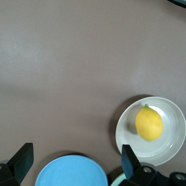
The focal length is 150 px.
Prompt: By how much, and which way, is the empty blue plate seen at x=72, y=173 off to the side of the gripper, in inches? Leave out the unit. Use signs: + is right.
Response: -1.3

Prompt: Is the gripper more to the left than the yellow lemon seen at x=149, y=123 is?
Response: Yes.

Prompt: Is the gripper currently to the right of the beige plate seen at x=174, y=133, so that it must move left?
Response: No.

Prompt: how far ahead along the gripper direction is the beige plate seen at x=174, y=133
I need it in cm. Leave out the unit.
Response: 25.2

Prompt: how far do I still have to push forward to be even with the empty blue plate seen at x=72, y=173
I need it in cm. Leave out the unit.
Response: 24.4

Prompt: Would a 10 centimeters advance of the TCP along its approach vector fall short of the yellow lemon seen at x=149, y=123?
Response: Yes.

